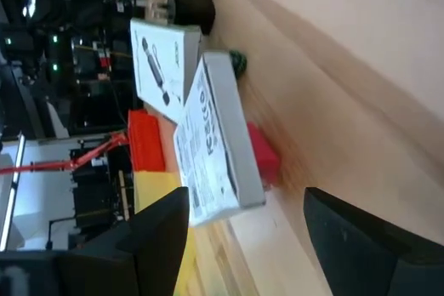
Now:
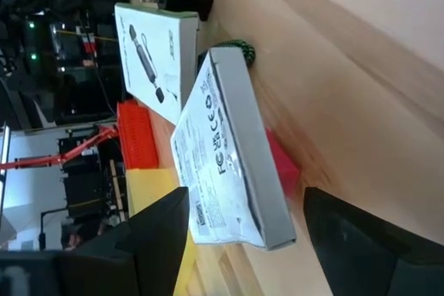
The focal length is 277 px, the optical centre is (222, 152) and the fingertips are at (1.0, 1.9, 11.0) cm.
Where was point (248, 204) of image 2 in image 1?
[227, 173]
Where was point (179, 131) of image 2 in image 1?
[181, 126]
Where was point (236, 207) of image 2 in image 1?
[220, 179]
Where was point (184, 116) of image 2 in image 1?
[184, 112]
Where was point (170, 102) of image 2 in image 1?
[174, 104]
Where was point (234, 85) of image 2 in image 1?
[221, 82]
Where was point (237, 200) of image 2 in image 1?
[221, 171]
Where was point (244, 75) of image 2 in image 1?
[229, 73]
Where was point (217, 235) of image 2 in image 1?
[207, 210]
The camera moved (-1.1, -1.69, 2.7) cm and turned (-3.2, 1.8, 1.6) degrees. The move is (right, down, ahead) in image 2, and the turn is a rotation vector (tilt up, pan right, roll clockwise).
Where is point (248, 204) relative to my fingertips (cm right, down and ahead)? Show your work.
In image 1: (227, 173)
Lens distortion: small
Corrected for the turn = (227, 173) rotated by (3.2, -1.8, -1.6) degrees = (219, 157)
Parallax in y = 157 - 204 = -47 px
Pixels from centre = 157 - 152 = 5 px
Depth = (focal length * move down - pixels from centre * move ahead) / parallax = (277 * (-1.69) - 5 * 2.7) / (-47) = (-468.13 - 13.5) / (-47) = -481.63 / (-47) = 10.2 cm
Right of the camera = (x - centre x) * depth / focal length = (248 - 222) * 10.2 / 277 = 1.0 cm
Down from the camera = (y - centre y) * depth / focal length = (204 - 152) * 10.2 / 277 = 1.9 cm
From the fingertips = (right, down, depth) - fingertips = (1.0, 1.9, 10.2) - (1.0, 1.9, 11.0) = (0.0, 0.0, -0.8) cm
Between the fingers? yes
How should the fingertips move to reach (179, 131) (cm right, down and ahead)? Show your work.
In image 1: (181, 126)
Lens distortion: small
Corrected for the turn = (181, 126) rotated by (3.2, -1.8, -1.6) degrees = (171, 111)
Parallax in y = 111 - 131 = -20 px
Pixels from centre = 111 - 152 = -41 px
Depth = (focal length * move down - pixels from centre * move ahead) / parallax = (277 * (-1.69) - (-41) * 2.7) / (-20) = (-468.13 - (-110.7)) / (-20) = -357.43 / (-20) = 17.9 cm
Right of the camera = (x - centre x) * depth / focal length = (179 - 222) * 17.9 / 277 = -2.8 cm
Down from the camera = (y - centre y) * depth / focal length = (131 - 152) * 17.9 / 277 = -1.4 cm
From the fingertips = (right, down, depth) - fingertips = (-2.8, -1.4, 17.9) - (1.0, 1.9, 11.0) = (-3.8, -3.3, 6.9) cm
Between the fingers? no
